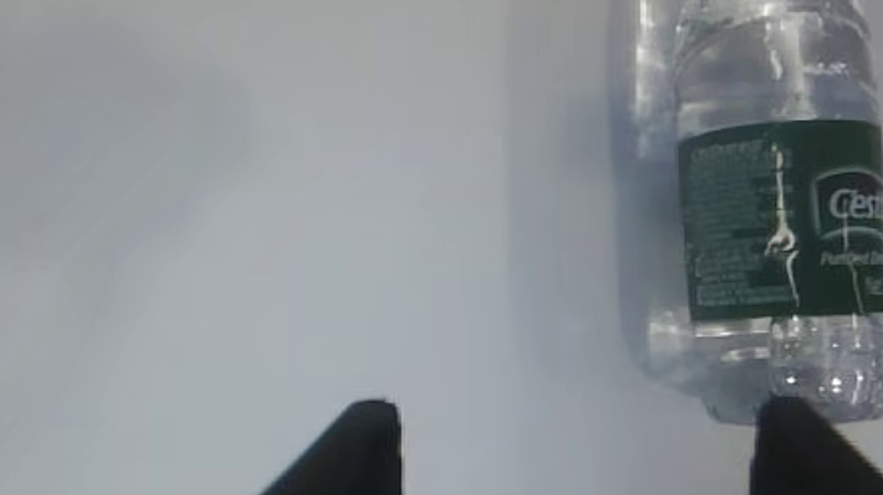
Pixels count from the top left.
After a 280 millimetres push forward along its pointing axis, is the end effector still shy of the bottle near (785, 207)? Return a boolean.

false

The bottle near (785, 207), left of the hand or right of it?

right

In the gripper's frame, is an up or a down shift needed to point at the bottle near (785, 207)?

down

